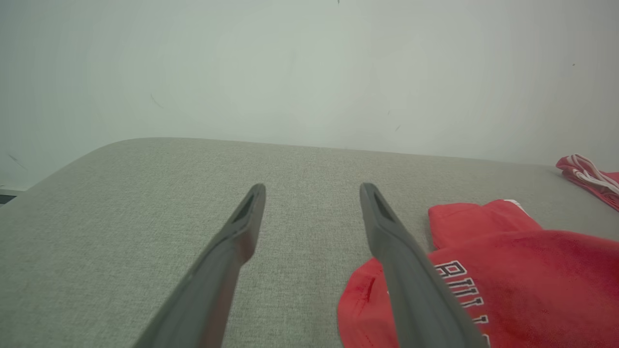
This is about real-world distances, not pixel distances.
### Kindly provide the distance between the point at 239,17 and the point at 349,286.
Around 528 mm.

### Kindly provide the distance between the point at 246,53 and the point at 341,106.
Around 235 mm.

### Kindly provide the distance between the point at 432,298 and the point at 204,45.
Around 588 mm.

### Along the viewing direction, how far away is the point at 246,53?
Around 490 mm.

